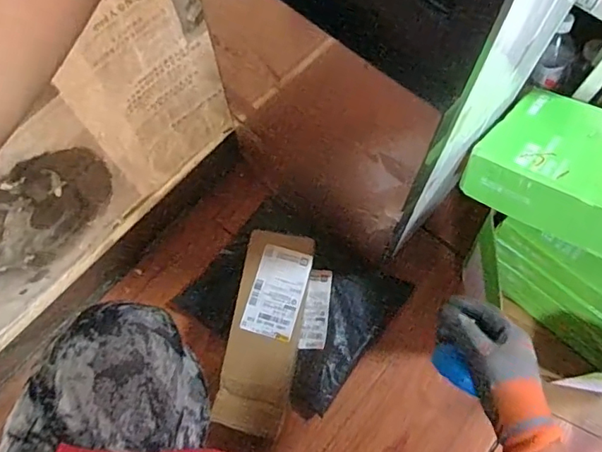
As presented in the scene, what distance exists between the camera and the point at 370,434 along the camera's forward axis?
0.77 m

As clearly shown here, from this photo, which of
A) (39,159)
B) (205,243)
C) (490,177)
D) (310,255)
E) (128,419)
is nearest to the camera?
(128,419)

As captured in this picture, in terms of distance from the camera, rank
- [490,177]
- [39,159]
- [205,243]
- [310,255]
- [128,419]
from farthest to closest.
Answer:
[205,243]
[310,255]
[490,177]
[39,159]
[128,419]

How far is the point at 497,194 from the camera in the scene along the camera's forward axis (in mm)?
651

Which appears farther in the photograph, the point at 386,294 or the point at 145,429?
the point at 386,294

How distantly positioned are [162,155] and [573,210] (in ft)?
1.84

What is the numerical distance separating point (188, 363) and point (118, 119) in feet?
1.07

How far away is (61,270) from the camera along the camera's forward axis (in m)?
0.73

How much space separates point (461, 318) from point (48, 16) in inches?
15.65

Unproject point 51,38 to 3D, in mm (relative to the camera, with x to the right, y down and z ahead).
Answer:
(-133, -100, 279)

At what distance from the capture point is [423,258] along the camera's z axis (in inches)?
33.11

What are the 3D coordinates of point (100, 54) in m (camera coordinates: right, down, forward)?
(-0.212, -0.183, 0.554)

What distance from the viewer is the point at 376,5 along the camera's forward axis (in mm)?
395

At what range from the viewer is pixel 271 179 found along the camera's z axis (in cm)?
91.5

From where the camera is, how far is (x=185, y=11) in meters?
0.61

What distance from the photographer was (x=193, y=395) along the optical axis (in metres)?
0.47

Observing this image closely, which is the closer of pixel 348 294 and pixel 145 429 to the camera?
pixel 145 429

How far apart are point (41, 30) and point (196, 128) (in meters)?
0.51

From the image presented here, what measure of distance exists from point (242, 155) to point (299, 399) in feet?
1.35

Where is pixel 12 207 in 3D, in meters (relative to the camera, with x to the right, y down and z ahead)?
(-0.318, -0.021, 0.582)

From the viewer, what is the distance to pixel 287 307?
0.73 metres

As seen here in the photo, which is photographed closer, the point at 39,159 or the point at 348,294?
the point at 39,159

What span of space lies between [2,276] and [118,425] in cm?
31.4
